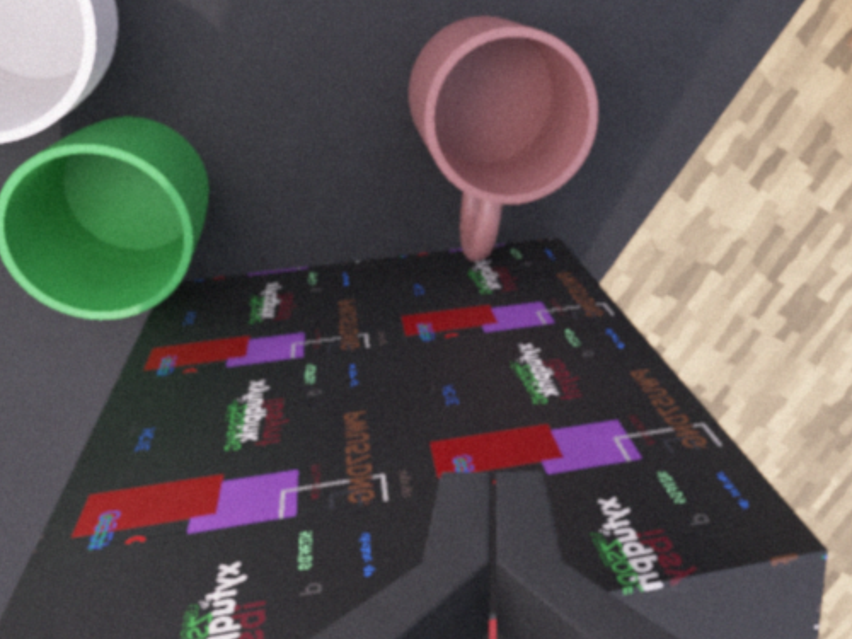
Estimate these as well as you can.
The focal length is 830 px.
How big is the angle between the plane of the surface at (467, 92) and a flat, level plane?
0°
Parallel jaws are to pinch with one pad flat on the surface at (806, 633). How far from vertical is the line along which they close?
0°
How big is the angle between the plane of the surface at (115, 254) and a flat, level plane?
85°
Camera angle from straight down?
24°
